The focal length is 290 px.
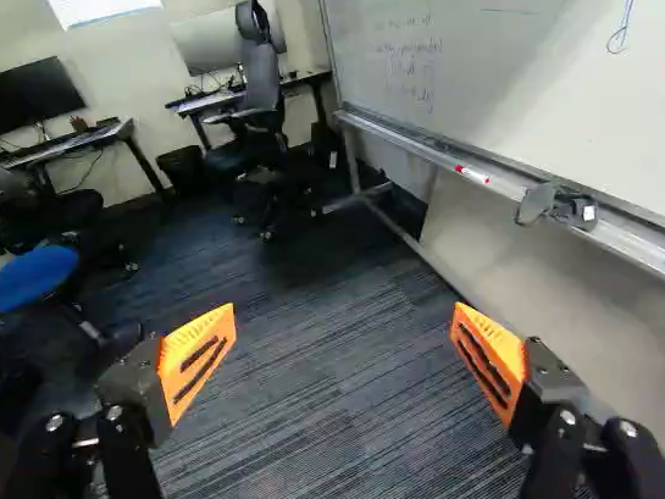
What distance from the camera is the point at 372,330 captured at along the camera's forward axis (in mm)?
1261

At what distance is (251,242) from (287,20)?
2.027 meters

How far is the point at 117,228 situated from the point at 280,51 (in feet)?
6.996

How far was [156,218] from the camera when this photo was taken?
2.570m

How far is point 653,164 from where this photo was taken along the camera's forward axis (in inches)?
18.19

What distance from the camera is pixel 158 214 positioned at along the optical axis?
2.646m

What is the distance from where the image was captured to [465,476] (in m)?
0.821

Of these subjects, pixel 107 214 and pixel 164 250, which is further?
pixel 107 214

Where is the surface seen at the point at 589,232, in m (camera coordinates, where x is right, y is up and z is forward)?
(0.510, 0.034, 0.560)

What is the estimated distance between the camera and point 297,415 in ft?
3.465

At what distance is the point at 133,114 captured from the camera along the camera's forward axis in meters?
2.470

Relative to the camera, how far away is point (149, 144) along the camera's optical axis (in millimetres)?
2636

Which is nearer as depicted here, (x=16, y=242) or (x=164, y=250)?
(x=16, y=242)

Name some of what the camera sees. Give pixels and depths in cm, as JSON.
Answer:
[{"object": "black chair", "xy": [260, 82], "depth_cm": 175.2}, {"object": "whiteboard", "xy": [521, 61], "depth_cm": 60.8}, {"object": "round blue seat", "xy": [32, 278], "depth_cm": 108.4}, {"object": "black screen", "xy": [11, 99], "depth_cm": 200.3}, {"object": "tabletop", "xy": [84, 139], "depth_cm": 207.9}]

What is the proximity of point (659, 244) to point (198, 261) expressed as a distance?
2.069 m

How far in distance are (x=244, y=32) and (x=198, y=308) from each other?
1.589 metres

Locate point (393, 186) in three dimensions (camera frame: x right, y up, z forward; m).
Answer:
(0.437, 0.455, 2.072)

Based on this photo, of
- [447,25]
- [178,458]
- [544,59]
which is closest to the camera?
[544,59]
